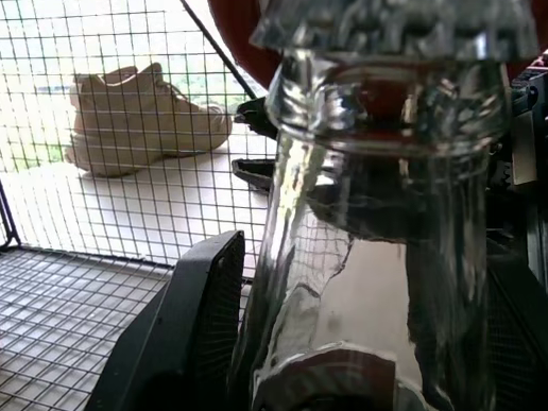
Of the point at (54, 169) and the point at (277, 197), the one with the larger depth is the point at (54, 169).
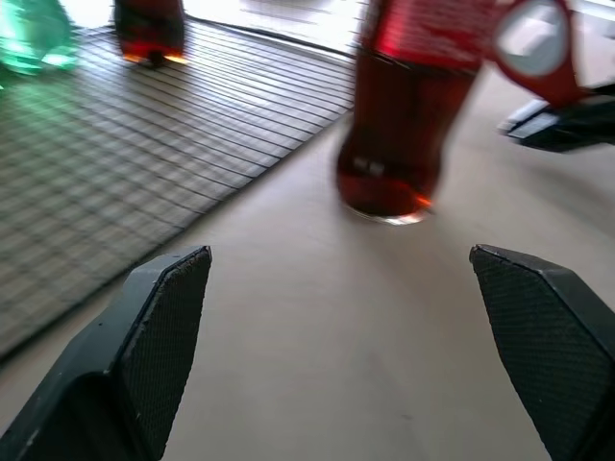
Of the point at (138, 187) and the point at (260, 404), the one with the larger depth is the point at (138, 187).
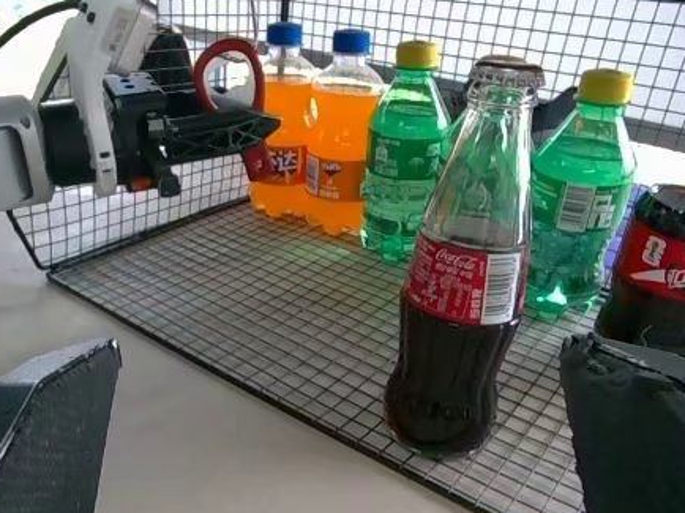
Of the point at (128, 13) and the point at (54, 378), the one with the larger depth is the point at (128, 13).
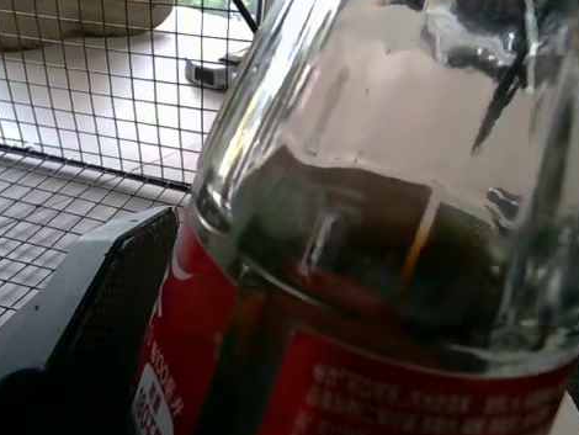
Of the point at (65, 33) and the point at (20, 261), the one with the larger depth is the point at (65, 33).
